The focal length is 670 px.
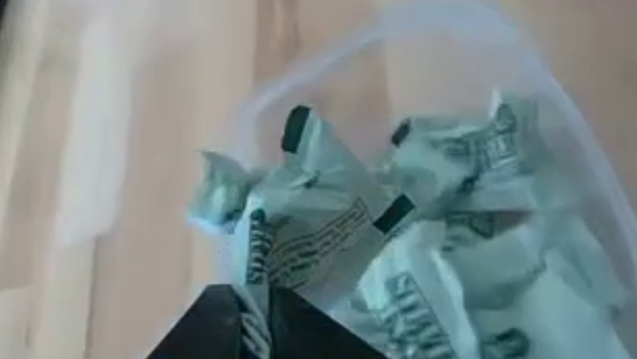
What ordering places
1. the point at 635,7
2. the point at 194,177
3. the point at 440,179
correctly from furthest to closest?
the point at 194,177 → the point at 635,7 → the point at 440,179

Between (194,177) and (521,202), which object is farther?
(194,177)

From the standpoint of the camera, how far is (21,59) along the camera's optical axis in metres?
0.399

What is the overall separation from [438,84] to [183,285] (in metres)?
0.119

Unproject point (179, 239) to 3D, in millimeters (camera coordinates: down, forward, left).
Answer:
(25, 268, 57)

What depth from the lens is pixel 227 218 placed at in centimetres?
18.6

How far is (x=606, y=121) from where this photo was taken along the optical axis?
211mm

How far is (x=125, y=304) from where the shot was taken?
0.266 m

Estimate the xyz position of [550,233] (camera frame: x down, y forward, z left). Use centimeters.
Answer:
(1.2, 16.0, -5.0)

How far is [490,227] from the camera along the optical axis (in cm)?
17.5

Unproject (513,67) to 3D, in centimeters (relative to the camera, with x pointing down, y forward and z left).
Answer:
(-3.6, 23.4, -6.1)

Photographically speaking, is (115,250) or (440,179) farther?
(115,250)

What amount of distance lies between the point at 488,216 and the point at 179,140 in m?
0.158

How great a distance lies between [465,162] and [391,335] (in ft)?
0.177

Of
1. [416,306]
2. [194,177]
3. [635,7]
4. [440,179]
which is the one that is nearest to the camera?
[416,306]

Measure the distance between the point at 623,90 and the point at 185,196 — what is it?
0.159 m

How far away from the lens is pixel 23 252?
0.313 meters

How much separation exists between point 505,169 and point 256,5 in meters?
0.171

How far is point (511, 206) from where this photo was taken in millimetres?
175

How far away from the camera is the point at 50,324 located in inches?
11.08

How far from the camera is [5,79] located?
0.398 metres

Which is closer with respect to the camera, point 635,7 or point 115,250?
point 635,7
